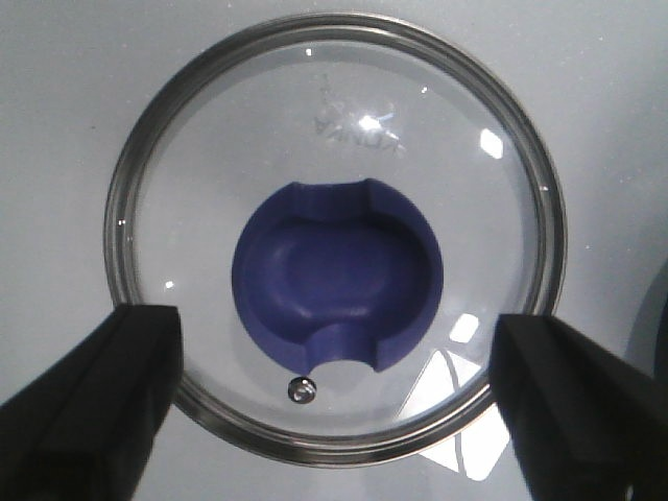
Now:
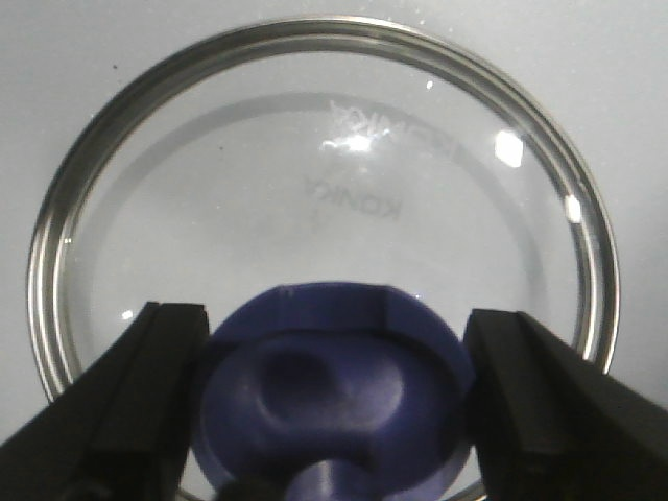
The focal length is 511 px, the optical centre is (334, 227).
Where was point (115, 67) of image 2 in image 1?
out of view
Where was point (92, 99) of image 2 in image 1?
out of view
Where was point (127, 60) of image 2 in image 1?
out of view
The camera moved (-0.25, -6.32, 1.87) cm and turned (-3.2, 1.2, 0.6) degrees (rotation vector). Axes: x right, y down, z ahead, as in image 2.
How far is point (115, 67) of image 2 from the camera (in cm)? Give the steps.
Same point in image 1: out of view, so can't triangulate
Estimated depth: about 16.7 cm
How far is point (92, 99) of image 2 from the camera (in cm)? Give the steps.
Same point in image 1: out of view, so can't triangulate
Estimated depth: about 16.8 cm
